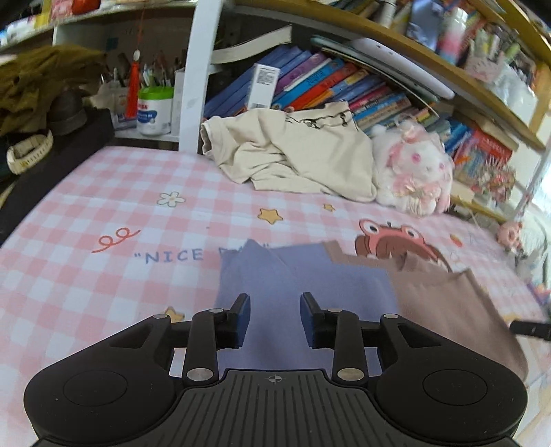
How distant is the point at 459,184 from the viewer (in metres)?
0.53

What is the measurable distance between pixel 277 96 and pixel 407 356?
19.75 inches

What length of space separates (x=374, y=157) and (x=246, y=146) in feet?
0.76

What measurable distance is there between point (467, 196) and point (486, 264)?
0.22 m

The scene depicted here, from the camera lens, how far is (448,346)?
2.48 inches

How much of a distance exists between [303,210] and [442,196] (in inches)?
12.53

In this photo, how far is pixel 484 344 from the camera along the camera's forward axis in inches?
9.14

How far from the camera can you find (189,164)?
410 millimetres

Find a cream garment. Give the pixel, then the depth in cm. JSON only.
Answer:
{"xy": [293, 151], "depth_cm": 41.2}

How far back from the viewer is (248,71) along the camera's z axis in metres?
0.42

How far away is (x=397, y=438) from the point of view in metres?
0.04

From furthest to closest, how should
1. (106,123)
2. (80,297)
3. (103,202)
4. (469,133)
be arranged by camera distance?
(469,133)
(106,123)
(103,202)
(80,297)

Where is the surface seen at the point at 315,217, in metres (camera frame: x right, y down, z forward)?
(0.057, -0.029, 0.371)

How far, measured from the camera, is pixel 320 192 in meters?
0.43

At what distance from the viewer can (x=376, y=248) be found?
0.35 meters

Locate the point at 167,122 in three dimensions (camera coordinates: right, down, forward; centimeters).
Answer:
(-22.8, -24.0, 46.7)

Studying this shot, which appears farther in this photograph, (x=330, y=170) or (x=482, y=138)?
(x=482, y=138)

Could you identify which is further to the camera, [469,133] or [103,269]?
[469,133]
